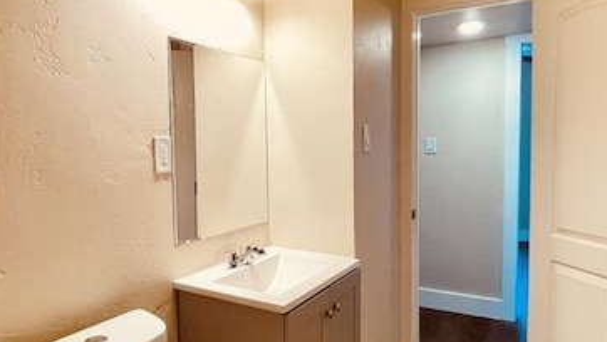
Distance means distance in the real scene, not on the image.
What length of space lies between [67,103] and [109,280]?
1.80 ft

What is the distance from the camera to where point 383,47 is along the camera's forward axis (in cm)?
213

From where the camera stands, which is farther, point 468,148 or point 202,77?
point 468,148

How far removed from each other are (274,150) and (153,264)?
2.50ft

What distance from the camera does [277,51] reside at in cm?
197

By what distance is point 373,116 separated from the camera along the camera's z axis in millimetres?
2023

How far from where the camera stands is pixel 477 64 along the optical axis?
10.6ft

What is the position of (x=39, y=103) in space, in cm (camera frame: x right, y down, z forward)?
(-71, -18, 115)

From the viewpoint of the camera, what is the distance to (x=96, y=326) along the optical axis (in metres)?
1.22

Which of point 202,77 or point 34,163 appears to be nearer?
point 34,163

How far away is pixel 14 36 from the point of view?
3.58 feet

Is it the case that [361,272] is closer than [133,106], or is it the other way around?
[133,106]

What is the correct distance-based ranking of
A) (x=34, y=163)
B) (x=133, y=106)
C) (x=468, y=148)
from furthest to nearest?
(x=468, y=148)
(x=133, y=106)
(x=34, y=163)

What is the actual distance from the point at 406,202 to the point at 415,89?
0.60 metres

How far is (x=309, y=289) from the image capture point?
4.76 ft

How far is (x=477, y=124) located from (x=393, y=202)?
1.32m

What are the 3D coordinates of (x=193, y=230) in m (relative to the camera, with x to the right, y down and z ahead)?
(-0.42, 0.23, 1.66)

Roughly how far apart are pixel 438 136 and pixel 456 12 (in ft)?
3.77

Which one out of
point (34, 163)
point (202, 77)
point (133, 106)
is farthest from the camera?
point (202, 77)

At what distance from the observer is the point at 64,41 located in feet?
3.94

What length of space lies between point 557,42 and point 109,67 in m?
1.78

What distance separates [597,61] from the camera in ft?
5.73

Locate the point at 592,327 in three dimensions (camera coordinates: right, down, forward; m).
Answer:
(1.16, 0.63, 1.80)
